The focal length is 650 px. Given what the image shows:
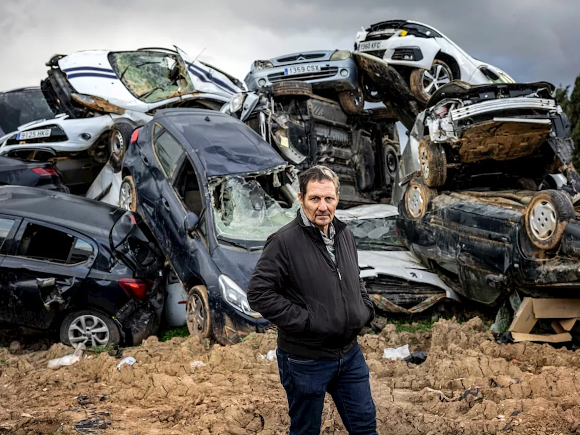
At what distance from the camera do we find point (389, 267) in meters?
7.71

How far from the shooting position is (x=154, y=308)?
7149mm

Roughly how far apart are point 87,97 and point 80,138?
2.34 feet

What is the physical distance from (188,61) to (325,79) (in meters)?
2.55

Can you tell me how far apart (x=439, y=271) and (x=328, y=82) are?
4.50 m

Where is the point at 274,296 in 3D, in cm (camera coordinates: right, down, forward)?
(-7, 37, 303)

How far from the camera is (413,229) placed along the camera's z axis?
7990 mm

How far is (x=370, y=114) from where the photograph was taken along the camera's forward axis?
37.6ft

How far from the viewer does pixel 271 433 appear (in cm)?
436

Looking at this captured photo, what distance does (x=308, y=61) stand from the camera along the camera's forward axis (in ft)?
36.6

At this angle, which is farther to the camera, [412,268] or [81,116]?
[81,116]

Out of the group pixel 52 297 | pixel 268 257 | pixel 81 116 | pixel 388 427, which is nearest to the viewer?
pixel 268 257

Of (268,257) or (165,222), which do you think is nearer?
(268,257)

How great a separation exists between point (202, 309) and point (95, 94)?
5280 mm

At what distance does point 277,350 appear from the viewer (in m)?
3.26

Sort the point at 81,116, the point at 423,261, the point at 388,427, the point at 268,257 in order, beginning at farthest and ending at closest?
the point at 81,116 → the point at 423,261 → the point at 388,427 → the point at 268,257

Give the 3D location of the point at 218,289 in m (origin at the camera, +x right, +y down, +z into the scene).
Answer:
(-0.71, 0.72, 6.41)

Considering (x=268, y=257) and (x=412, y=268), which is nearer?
(x=268, y=257)

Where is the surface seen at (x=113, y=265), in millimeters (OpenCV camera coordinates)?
(-1895, 520, 6927)

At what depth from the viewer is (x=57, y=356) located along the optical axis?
6.49 metres

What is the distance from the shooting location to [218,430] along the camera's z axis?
439 centimetres

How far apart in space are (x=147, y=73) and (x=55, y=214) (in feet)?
15.7

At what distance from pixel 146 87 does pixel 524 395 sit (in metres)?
8.24
